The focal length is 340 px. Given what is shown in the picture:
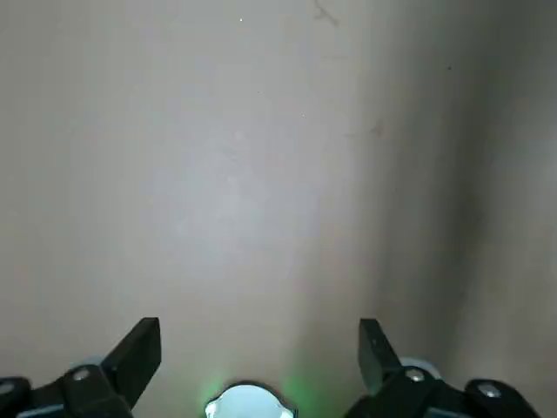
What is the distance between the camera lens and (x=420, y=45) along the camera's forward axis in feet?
1.685

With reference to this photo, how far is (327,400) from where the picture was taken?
703 millimetres

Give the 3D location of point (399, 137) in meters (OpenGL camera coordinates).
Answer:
(0.195, 0.126, -0.552)

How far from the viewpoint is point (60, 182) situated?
0.606 metres

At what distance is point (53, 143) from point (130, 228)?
0.197m

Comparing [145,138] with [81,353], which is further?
[81,353]

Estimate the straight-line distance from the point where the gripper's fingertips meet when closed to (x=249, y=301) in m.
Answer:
0.508

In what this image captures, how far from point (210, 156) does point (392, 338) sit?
48.5 cm

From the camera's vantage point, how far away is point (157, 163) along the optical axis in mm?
585

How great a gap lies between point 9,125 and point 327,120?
55.1cm

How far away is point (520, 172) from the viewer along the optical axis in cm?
55.3

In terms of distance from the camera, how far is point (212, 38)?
1.727 ft

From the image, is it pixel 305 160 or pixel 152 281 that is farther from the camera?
pixel 152 281

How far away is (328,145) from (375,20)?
199 mm

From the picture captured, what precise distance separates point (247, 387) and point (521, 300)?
0.551m

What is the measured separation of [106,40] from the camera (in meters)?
0.537

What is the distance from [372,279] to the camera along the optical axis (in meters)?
0.622

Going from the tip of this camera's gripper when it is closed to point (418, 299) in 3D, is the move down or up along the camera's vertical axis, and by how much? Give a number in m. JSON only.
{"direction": "down", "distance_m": 0.109}

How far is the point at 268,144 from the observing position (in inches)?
22.23

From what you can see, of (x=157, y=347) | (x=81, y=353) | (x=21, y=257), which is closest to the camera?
(x=157, y=347)

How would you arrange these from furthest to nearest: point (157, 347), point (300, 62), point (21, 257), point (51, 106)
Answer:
point (21, 257) → point (51, 106) → point (300, 62) → point (157, 347)

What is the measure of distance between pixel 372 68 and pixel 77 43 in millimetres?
473

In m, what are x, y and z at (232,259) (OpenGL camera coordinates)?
(-0.087, -0.085, -0.626)

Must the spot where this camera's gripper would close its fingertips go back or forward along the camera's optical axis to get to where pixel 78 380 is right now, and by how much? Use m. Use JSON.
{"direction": "back", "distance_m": 0.062}

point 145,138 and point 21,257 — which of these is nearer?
point 145,138

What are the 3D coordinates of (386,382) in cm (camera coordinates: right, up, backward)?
(3.3, -5.2, -10.2)

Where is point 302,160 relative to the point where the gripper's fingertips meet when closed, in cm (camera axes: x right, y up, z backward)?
(4.6, 14.0, -41.4)
